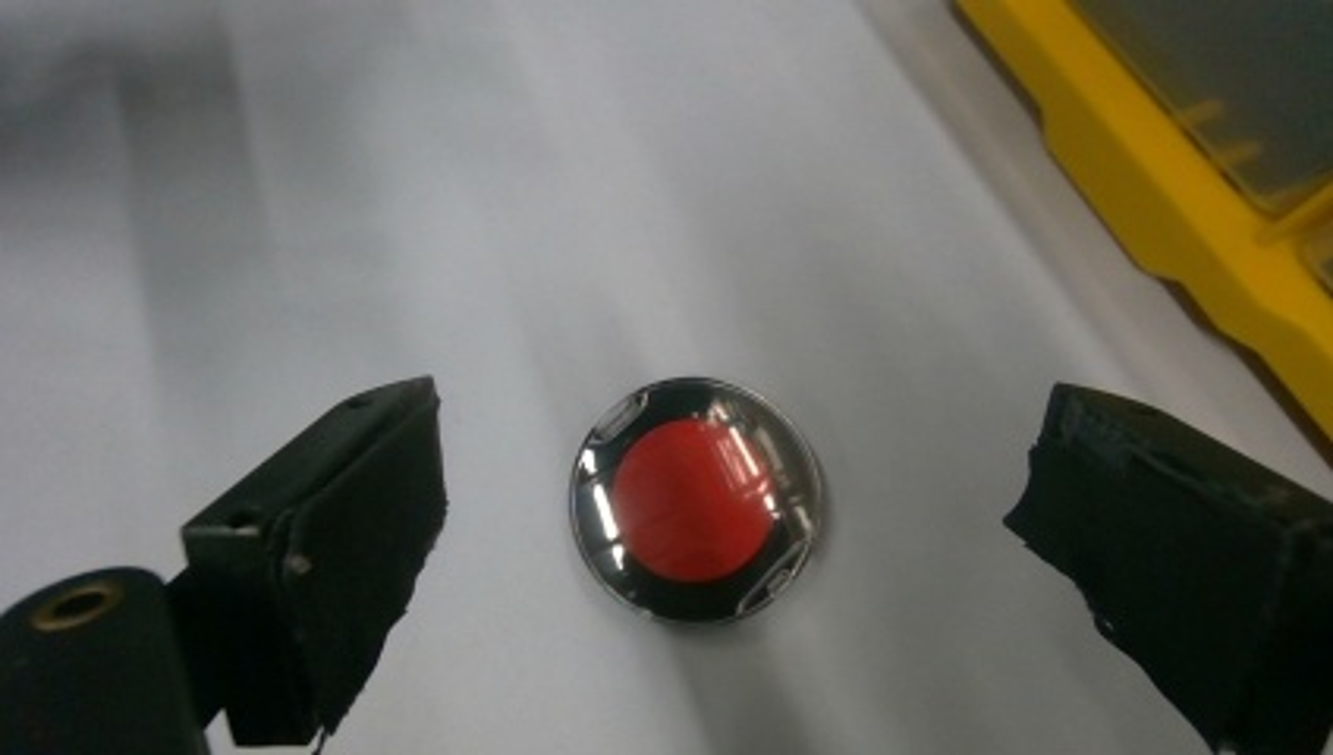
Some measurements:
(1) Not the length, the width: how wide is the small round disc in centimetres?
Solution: Around 6.2 cm.
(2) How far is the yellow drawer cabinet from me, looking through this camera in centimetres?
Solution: Around 17.4 cm.
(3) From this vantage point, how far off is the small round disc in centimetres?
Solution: Around 16.7 cm.
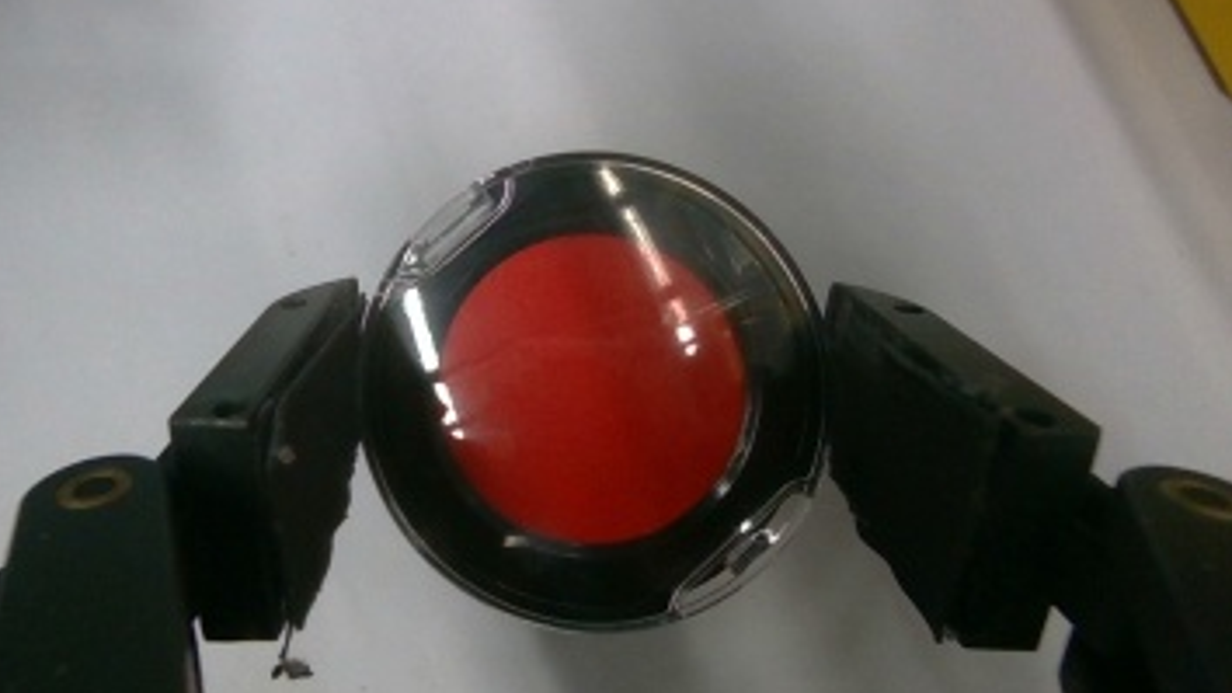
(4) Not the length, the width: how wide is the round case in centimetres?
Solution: Around 5.1 cm.
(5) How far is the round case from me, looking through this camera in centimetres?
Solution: Around 8.4 cm.
